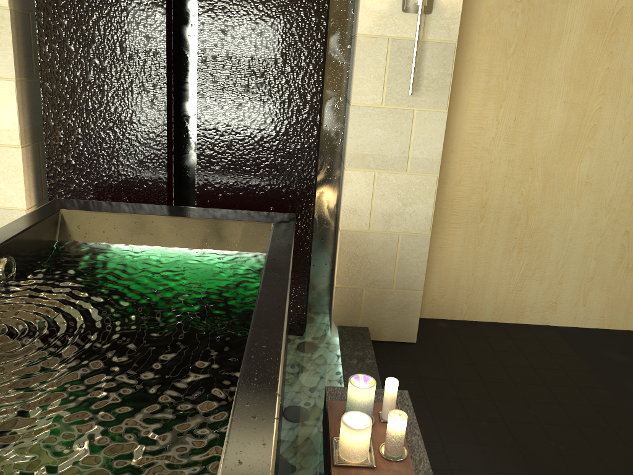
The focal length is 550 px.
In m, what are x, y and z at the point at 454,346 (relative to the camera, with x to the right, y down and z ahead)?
(0.75, 0.63, 2.96)

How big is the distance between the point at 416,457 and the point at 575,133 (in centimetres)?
203

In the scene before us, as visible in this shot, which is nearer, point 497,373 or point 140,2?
point 140,2

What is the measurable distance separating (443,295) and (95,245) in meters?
1.96

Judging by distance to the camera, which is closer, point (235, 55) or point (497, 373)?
point (235, 55)

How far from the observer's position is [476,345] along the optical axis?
118 inches

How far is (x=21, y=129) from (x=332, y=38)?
158 centimetres

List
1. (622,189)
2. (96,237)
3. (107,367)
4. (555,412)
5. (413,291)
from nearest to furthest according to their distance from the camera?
(107,367) < (96,237) < (555,412) < (413,291) < (622,189)

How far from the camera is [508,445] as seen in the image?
219cm

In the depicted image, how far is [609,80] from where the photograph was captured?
2887 millimetres

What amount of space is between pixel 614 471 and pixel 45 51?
2977mm

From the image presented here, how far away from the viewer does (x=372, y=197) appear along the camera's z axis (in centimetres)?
272

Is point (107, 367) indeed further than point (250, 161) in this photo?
No

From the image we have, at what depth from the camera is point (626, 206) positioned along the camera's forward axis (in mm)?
3089

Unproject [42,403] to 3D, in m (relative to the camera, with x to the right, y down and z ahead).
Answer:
(-0.61, 0.39, 1.22)

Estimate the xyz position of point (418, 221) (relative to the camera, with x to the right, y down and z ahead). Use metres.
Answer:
(0.51, -0.04, 2.76)

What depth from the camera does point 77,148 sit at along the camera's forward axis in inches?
104

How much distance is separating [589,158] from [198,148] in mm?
2096

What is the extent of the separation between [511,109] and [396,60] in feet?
2.59

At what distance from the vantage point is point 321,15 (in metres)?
2.49

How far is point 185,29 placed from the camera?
2765 millimetres

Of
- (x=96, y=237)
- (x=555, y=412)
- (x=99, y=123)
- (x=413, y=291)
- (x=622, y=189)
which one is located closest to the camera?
(x=96, y=237)

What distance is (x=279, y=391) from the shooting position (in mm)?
1130
